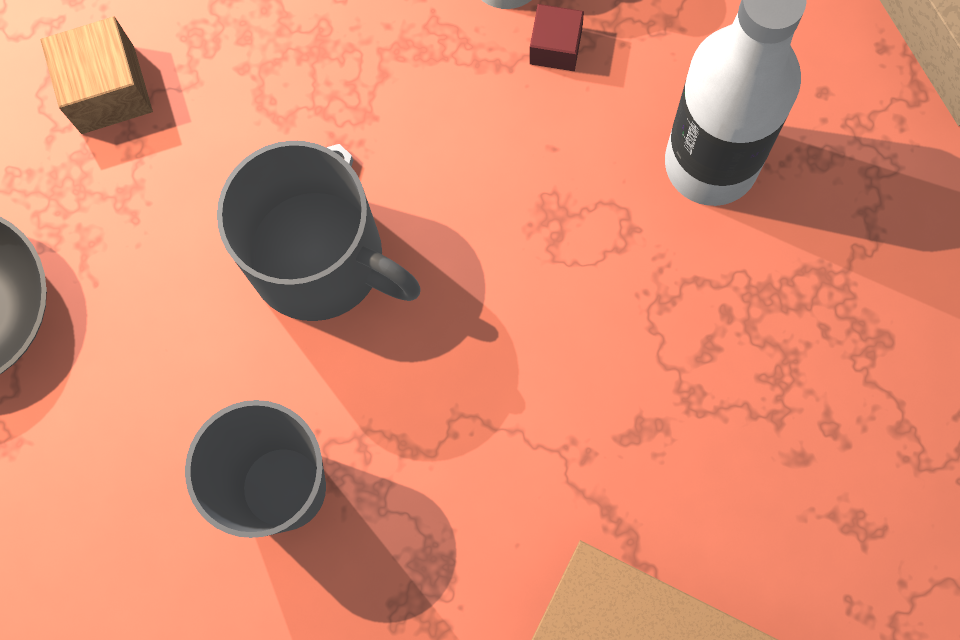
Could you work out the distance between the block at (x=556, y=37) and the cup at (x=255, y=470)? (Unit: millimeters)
Roughly 326 millimetres.
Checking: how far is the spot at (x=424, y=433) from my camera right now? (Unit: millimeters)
Somewhere near 875 millimetres.
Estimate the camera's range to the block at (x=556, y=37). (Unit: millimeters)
899 millimetres or so.
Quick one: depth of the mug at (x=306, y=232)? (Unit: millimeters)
Somewhere near 902 millimetres.
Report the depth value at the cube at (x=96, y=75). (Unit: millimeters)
Close to 882 millimetres.
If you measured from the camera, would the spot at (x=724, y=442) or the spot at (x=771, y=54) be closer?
The spot at (x=771, y=54) is closer.
